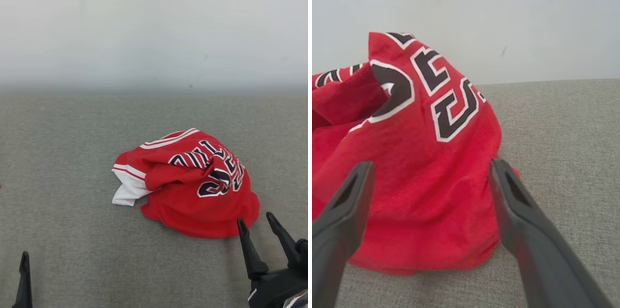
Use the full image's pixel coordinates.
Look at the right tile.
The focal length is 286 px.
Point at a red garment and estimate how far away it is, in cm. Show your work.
Pixel: (402, 163)
Endpoints: (375, 270), (382, 33)
Size in the image = sqrt((382 - 375)^2 + (270 - 33)^2) = 237 px
Physical size ≈ 13.6 cm
Depth = focal length * physical size / size in the image = 286 * 13.6 / 237 = 16.4 cm
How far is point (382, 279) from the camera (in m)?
0.17
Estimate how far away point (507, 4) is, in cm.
46.5
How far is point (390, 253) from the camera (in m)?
0.16
